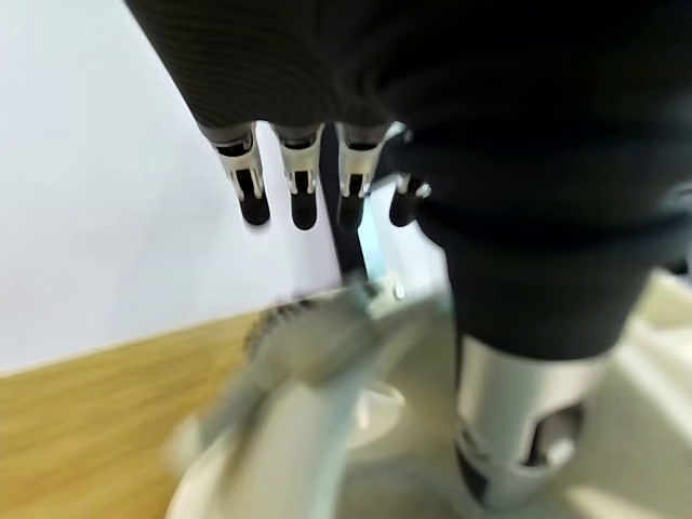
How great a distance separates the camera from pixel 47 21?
0.383 feet

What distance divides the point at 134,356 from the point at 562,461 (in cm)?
14.0

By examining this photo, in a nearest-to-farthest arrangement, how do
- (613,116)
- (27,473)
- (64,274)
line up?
(613,116) < (27,473) < (64,274)

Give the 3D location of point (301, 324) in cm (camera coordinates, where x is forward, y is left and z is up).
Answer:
(10.9, 1.7, -1.5)

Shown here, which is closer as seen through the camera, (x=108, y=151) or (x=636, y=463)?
(x=636, y=463)

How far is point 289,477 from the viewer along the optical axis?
102 millimetres

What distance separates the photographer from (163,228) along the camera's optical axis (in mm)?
137

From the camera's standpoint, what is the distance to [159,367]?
0.124 meters

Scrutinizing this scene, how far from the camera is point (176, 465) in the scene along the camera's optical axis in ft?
0.382

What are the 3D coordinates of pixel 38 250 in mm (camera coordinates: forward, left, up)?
(109, 102, 10)

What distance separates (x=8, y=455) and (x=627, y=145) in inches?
6.01

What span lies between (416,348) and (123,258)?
4.51 inches

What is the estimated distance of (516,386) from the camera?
2.78 inches

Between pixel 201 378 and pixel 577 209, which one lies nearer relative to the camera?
pixel 577 209

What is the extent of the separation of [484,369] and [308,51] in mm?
68

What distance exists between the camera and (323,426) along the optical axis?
4.08 inches

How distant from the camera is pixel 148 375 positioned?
121 mm

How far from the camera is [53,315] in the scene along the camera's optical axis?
0.359 ft

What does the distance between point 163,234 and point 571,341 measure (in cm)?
14.1

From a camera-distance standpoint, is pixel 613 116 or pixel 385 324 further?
pixel 385 324

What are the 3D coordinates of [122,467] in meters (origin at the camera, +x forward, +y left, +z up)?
(0.107, 0.073, -0.060)

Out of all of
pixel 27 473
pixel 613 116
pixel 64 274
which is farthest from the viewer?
pixel 64 274

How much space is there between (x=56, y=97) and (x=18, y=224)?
4.8 centimetres
